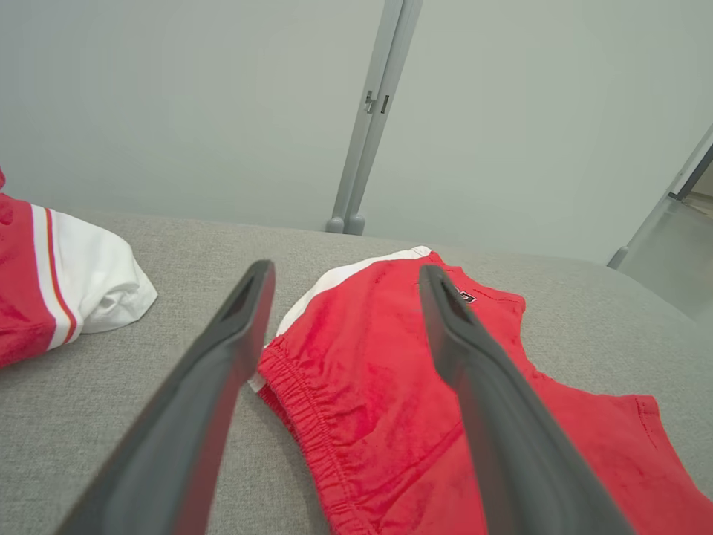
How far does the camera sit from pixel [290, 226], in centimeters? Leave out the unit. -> 75
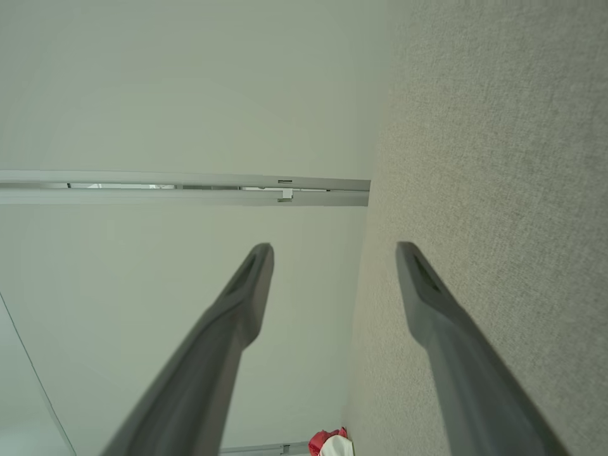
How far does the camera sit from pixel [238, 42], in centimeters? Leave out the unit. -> 56
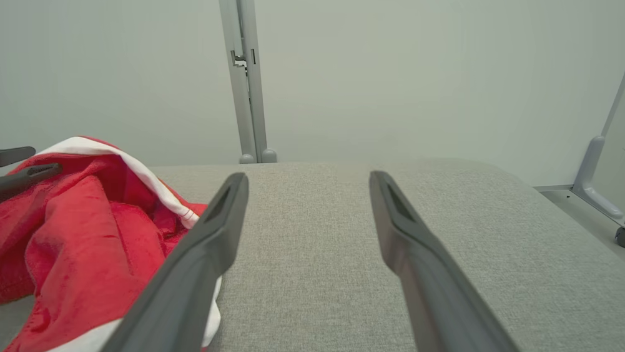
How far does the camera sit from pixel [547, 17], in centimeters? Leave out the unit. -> 68
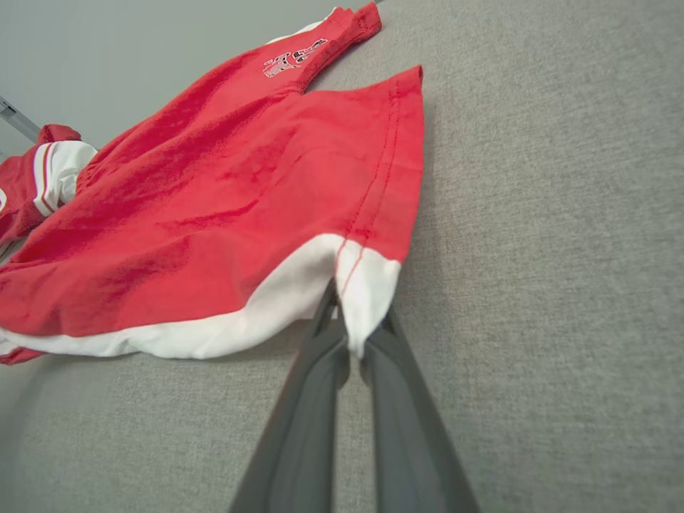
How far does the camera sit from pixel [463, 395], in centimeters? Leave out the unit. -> 10
